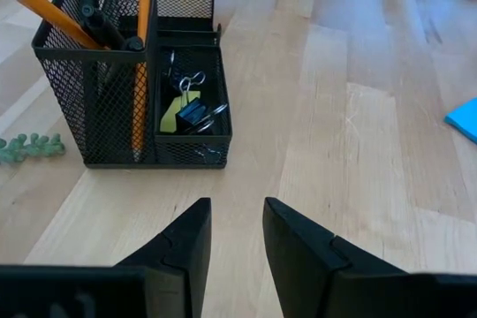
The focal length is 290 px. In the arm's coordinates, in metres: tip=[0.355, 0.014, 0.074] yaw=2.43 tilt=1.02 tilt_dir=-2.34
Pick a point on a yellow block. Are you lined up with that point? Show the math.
Yellow block: at (172, 117)
Spot straight below the gripper: (208, 276)
Offset right in the picture ≈ -0.029 m
Offset up in the picture ≈ 0.108 m
Picture right, in the arm's axes = (cos(yaw), sin(yaw)) = (cos(2.43), sin(2.43)) = (-0.757, 0.653)
Picture up, in the arm's axes = (-sin(yaw), cos(yaw)) = (-0.653, -0.757)
Move = offset right * picture right + offset up * picture up = -0.029 * (-0.757, 0.653) + 0.108 * (-0.653, -0.757) = (-0.049, -0.101) m
New position = tip + move = (0.355, 0.014) + (-0.049, -0.101) = (0.306, -0.087) m
Length of the move = sqrt((-0.049)^2 + (-0.101)^2) = 0.112 m
Lined up (within 0.02 m)? 0.112 >= 0.02, so no
